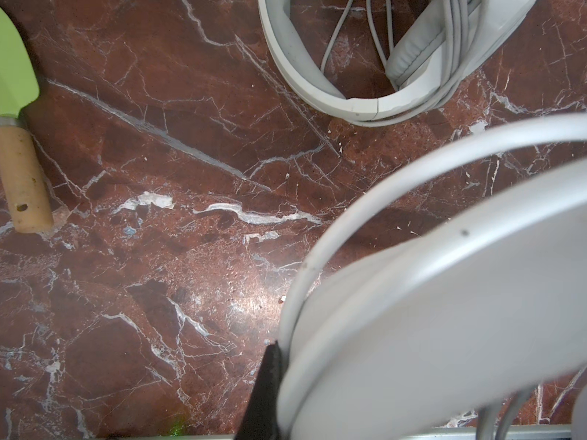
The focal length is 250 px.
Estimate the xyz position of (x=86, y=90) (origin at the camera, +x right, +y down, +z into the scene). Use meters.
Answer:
(-0.182, -0.106, 0.212)

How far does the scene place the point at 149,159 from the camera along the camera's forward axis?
0.226 m

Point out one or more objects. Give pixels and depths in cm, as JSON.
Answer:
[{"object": "glossy white headset", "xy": [330, 98], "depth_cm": 19.2}]

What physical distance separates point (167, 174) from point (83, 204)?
80 mm

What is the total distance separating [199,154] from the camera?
0.231 m

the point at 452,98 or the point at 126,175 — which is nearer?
the point at 126,175

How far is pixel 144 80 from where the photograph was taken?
21.7 cm

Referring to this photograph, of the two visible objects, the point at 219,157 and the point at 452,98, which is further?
the point at 452,98

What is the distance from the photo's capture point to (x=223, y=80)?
0.226 m

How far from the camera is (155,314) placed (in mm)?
245

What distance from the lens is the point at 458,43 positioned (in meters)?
0.163

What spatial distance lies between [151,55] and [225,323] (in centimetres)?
24.7

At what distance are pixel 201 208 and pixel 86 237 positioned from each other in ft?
0.356

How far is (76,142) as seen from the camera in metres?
0.216

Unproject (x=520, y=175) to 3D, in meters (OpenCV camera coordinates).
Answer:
(0.254, -0.047, 0.282)

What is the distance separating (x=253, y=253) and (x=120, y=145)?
15.4 centimetres

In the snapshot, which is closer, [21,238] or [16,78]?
[16,78]

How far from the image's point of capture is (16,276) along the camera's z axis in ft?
0.730
